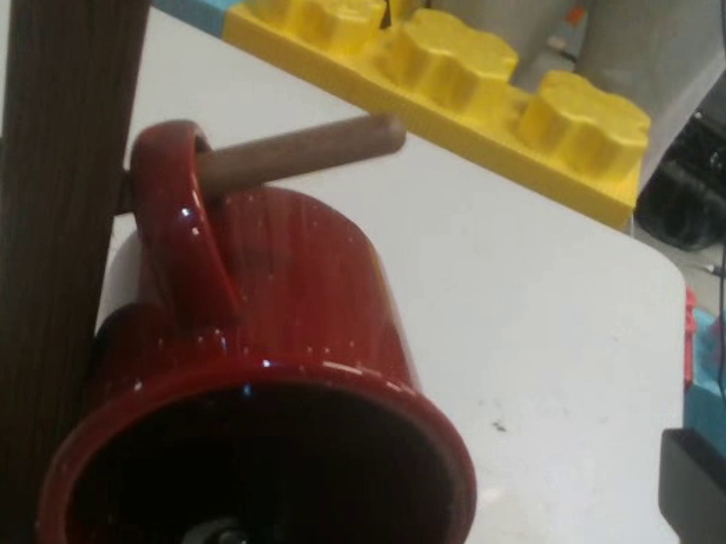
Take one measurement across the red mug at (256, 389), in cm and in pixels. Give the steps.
Real size ≈ 8.9 cm
Edge pixels: (95, 346), (464, 445)
Apparent size = √((464 - 95)² + (445 - 346)²) = 382 px
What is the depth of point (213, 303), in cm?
17.8
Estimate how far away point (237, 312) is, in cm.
18.1
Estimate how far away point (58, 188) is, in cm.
16.5
